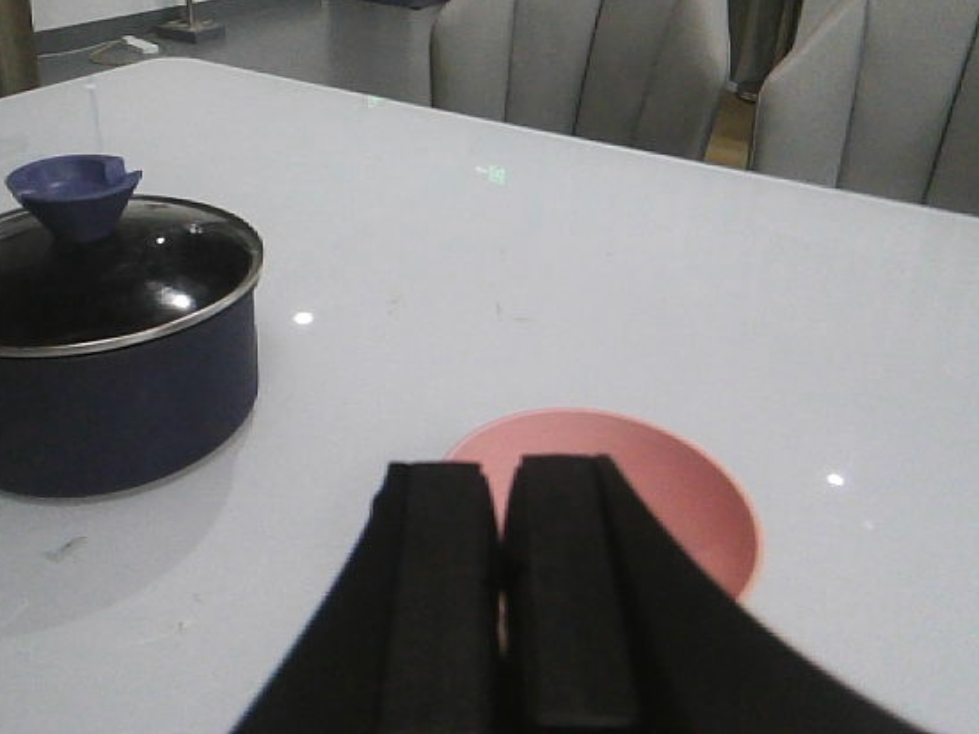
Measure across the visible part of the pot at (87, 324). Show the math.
Actual size ≈ 16.9 cm
Opposite edges: (89, 155), (89, 494)
Size in pixels = 494 - 155 = 339 px
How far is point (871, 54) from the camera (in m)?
1.197
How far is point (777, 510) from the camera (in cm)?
44.8
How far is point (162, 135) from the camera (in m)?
0.885
